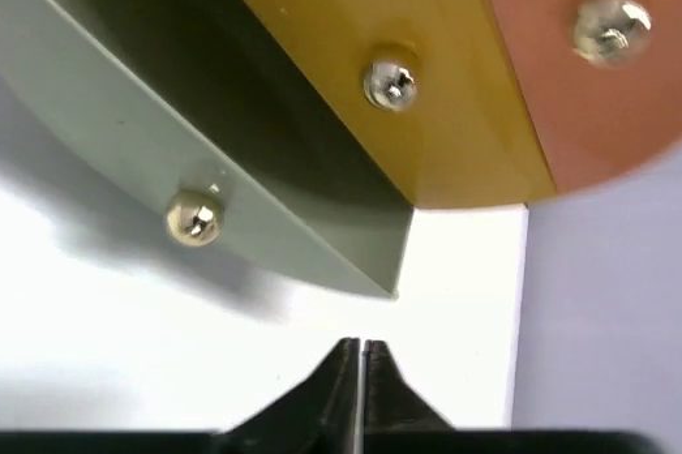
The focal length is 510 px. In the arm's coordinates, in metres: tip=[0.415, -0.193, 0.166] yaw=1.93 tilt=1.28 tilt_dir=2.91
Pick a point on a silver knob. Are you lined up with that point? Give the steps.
Silver knob: pixel (612, 34)
Spot straight below the gripper: (64, 336)
Error right in the image ≈ 0.033 m
Error up in the image ≈ 0.093 m
Image right, in the arm's axes = (cos(yaw), sin(yaw)) = (cos(1.93), sin(1.93)) = (-0.352, 0.936)
Image up, in the arm's axes = (-sin(yaw), cos(yaw)) = (-0.936, -0.352)
Move = error right · image right + error up · image up = 0.033 · (-0.352, 0.936) + 0.093 · (-0.936, -0.352) = (-0.099, -0.002) m
Goal = tip + move = (0.415, -0.193) + (-0.099, -0.002) = (0.316, -0.195) m
Length of the move = √((-0.099)² + (-0.002)²) = 0.099 m
Lined up (within 0.02 m)? 0.099 ≥ 0.02, so no
